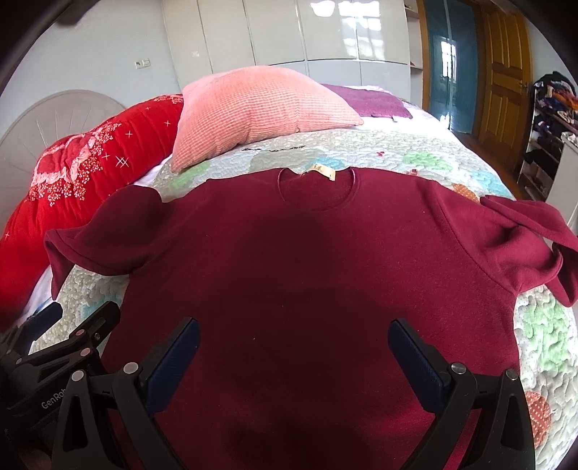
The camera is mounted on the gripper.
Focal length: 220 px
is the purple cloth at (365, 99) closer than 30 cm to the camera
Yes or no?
no
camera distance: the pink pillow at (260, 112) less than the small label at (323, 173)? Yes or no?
no
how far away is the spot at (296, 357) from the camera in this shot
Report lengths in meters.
0.133 m
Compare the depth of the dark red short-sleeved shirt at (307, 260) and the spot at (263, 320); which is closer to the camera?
the spot at (263, 320)
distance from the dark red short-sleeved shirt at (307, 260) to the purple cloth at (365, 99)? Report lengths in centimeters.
61.5 cm
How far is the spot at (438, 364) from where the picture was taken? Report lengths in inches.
2.5 in
